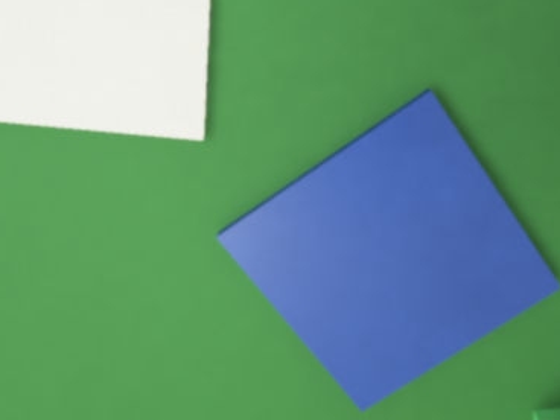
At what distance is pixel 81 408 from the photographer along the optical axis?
0.257 metres

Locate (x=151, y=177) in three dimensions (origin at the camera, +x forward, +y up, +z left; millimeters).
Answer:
(220, 12, 46)

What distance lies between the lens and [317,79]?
0.202m

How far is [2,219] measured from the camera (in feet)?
0.754

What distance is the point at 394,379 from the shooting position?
23.6cm

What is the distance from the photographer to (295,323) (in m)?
0.230

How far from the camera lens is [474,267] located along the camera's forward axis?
0.710ft

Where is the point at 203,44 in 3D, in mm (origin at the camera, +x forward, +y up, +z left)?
(197, 56, 26)

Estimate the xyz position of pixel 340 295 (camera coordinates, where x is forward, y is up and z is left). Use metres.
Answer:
(0.225, -0.032, -0.023)

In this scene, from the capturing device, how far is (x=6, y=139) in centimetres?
21.9

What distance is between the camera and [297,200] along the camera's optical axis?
212 millimetres

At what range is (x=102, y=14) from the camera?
0.197 meters
